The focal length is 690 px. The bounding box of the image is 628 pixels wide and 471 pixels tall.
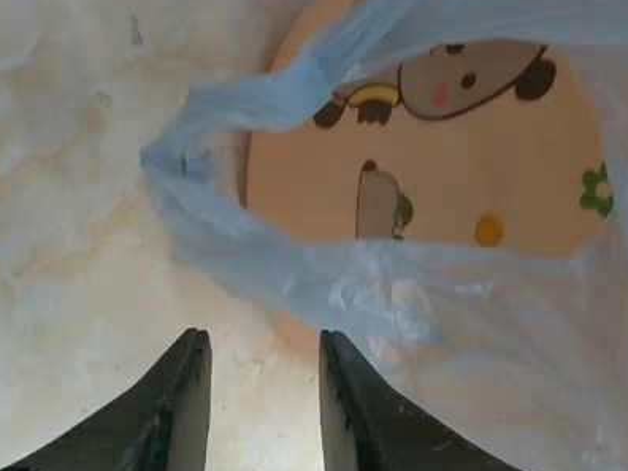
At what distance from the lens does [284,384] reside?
0.987 ft

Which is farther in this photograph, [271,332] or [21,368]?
[271,332]

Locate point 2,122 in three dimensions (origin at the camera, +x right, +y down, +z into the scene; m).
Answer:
(-0.094, -0.034, 0.201)

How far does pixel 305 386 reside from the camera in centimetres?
31.0

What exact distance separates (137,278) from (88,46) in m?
0.080

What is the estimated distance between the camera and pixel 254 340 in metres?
0.285

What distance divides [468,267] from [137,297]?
0.438 ft

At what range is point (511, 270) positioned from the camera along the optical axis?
147 millimetres

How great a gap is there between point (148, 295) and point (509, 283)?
142mm

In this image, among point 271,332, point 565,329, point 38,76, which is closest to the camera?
point 565,329

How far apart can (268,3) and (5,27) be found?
10.6cm

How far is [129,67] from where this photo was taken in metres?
0.229

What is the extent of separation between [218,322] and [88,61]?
0.361 ft

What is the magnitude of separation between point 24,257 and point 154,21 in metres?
0.091

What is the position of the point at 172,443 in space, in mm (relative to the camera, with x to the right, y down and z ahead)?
(-19, 28, 89)

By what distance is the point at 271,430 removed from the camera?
299mm

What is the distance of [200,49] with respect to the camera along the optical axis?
9.79 inches

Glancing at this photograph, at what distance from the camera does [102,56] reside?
0.222 metres

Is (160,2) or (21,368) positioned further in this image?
(160,2)

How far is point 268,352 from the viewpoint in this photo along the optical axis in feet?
0.958

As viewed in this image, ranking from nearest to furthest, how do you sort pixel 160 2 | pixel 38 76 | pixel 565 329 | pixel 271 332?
pixel 565 329, pixel 38 76, pixel 160 2, pixel 271 332

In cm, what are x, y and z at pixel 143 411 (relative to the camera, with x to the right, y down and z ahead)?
(-2.5, 2.5, 9.6)

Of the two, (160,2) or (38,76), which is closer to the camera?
(38,76)
